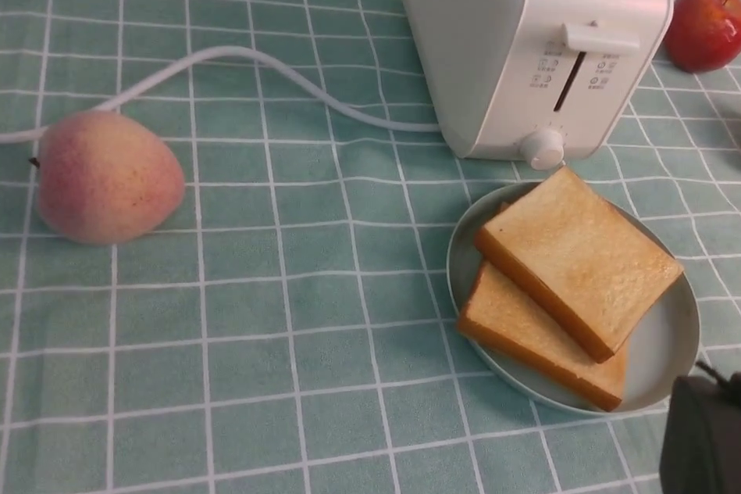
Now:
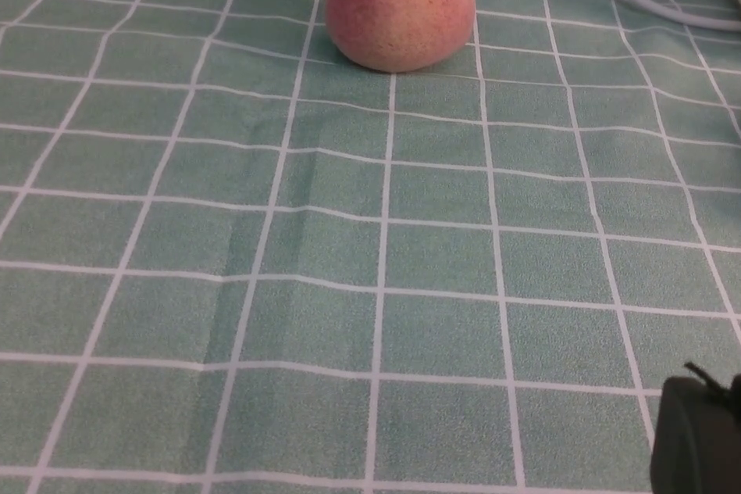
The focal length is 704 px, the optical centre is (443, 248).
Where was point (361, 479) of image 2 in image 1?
out of view
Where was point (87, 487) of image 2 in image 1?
out of view
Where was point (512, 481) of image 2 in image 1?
out of view
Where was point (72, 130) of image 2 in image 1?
out of view
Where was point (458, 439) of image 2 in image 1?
out of view
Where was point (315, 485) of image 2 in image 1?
out of view
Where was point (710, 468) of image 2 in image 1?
on the gripper
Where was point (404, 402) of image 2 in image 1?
out of view
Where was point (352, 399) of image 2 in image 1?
out of view
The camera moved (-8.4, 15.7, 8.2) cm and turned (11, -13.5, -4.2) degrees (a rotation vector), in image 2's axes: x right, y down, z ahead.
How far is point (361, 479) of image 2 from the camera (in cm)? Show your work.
Match in image 1: out of view, so can't triangulate
Estimated depth ~ 20.6 cm
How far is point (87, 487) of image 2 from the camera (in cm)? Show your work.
Match in image 1: out of view, so can't triangulate
Estimated depth ~ 18.9 cm
